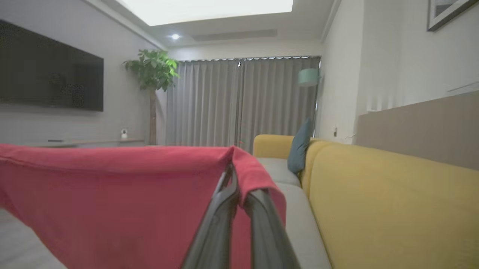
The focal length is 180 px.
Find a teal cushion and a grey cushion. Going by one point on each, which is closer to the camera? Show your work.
Teal cushion: pixel (296, 158), depth ≈ 155.5 cm
Grey cushion: pixel (301, 227), depth ≈ 74.5 cm
Compare the depths: 74.5 < 155.5
Closer: grey cushion
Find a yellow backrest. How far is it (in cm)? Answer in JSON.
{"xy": [394, 201], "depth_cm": 35.7}
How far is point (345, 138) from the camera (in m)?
1.59
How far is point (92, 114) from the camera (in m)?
2.43
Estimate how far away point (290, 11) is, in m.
2.51
